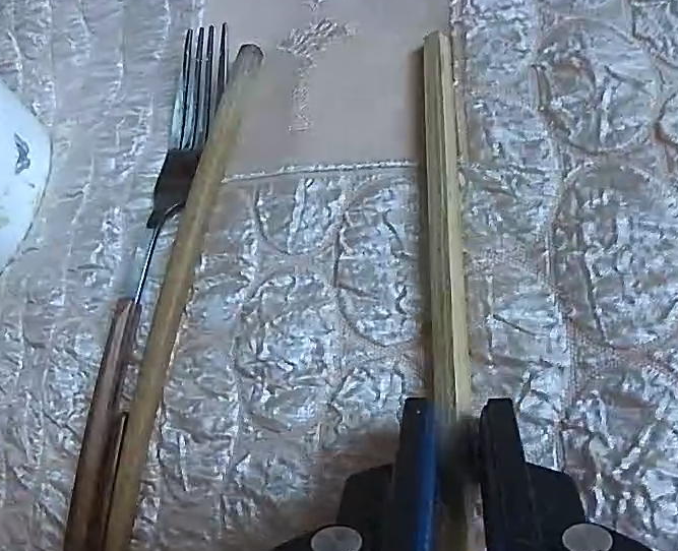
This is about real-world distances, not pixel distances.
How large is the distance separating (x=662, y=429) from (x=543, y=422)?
0.081 feet

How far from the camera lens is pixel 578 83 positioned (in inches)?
5.69

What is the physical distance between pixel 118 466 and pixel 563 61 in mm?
165

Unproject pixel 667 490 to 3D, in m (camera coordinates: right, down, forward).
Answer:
(0.061, 0.042, 0.103)

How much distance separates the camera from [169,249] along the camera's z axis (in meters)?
0.190

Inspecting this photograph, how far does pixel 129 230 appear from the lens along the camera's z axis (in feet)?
0.663

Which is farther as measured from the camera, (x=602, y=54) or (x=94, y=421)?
(x=94, y=421)

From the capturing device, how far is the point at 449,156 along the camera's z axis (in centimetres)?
15.3

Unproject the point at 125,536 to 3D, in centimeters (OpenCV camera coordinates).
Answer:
(-6.2, 7.1, 15.7)

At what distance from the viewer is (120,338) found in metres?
0.186

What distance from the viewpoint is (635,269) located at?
0.123 metres

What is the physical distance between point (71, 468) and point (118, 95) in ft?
0.467

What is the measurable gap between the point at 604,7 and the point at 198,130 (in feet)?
0.434

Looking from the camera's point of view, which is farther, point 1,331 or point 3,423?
point 1,331

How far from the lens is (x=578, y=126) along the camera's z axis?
14.1 cm

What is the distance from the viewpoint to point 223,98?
0.198 meters

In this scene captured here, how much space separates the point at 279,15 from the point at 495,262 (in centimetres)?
12.0

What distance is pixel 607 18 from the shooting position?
0.481 ft

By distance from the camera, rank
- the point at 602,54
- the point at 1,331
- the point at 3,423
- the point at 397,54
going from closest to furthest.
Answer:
the point at 602,54
the point at 397,54
the point at 3,423
the point at 1,331

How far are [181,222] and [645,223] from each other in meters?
0.131

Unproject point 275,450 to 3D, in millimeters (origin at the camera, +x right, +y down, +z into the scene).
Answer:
(-16, 42, 147)

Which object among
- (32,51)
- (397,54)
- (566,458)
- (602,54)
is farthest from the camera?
(32,51)

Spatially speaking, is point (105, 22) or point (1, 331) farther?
point (105, 22)
